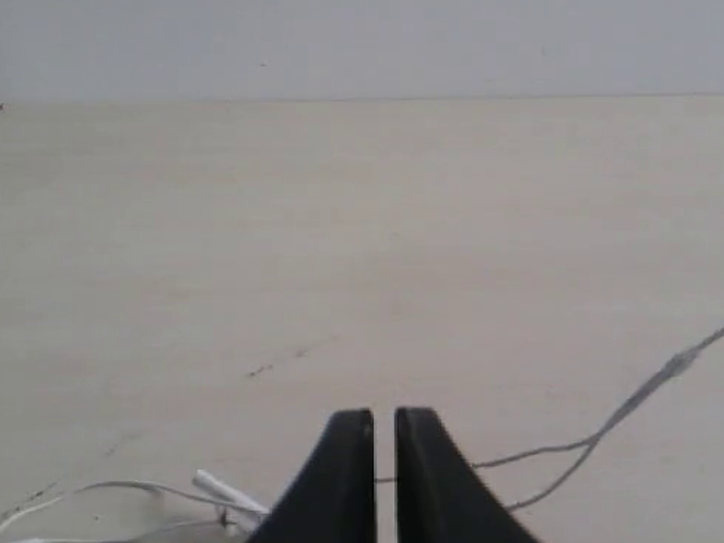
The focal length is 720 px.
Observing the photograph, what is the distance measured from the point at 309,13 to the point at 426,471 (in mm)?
591

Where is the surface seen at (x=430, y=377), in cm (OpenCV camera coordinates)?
(3.6, 5.6, 38.1)

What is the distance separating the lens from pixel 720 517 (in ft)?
1.030

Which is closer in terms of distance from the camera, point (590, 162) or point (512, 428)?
point (512, 428)

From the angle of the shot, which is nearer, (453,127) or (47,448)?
(47,448)

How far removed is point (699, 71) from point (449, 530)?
717 millimetres

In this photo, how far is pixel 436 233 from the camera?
1.626 feet

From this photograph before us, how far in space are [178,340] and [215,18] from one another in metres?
0.338

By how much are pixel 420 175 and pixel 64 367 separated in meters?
0.295

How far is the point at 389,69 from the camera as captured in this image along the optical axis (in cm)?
66.2

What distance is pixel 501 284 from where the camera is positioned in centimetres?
44.8

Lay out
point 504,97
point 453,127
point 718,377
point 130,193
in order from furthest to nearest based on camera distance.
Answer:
1. point 504,97
2. point 453,127
3. point 130,193
4. point 718,377

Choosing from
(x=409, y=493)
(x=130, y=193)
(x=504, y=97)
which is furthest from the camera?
(x=504, y=97)

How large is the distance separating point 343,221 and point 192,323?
0.140m

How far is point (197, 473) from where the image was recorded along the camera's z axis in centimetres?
33.0

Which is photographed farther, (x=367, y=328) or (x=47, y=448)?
(x=367, y=328)

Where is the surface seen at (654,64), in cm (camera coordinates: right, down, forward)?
(27.4, -19.5, 67.8)

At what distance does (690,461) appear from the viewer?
13.32 inches

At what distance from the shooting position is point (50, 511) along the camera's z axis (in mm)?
314

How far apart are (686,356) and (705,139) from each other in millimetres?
299

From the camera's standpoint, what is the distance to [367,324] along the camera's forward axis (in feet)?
1.364

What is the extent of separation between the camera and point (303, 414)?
0.359 metres

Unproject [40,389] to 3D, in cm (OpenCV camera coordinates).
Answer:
(-16.2, 5.9, 37.3)
